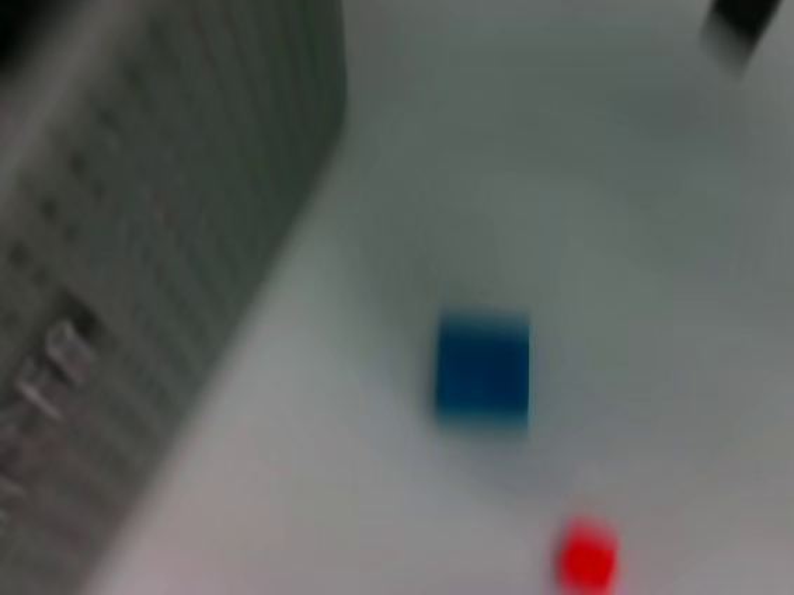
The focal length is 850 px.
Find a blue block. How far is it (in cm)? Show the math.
Location: (481, 368)
Edge pixels: (480, 422), (487, 315)
Apparent span = sqrt((487 - 480)**2 + (422 - 315)**2) = 107 px
True span ~ 4.1 cm
Depth = focal length * true span / apparent span = 850 * 4.1 / 107 = 32.6 cm
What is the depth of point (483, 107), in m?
0.354
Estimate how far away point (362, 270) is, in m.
0.326
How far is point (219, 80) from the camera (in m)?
0.204
